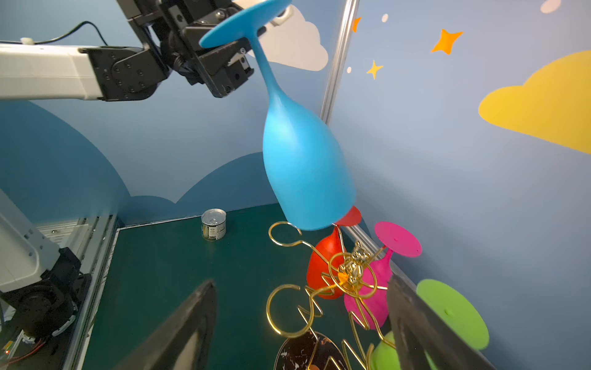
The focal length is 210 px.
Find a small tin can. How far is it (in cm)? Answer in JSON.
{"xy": [214, 216], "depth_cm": 67.1}
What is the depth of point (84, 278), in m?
0.482
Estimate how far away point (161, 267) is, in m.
0.556
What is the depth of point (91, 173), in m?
0.605
